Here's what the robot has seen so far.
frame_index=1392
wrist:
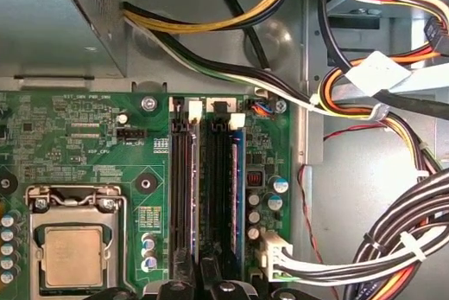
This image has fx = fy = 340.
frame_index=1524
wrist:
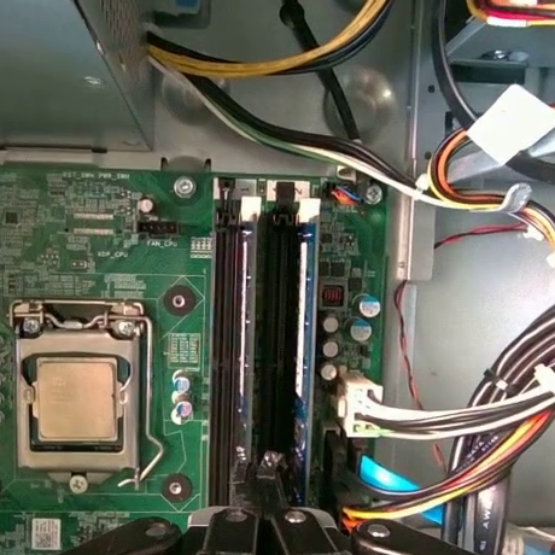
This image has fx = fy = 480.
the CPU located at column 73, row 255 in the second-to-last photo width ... 3.1 cm
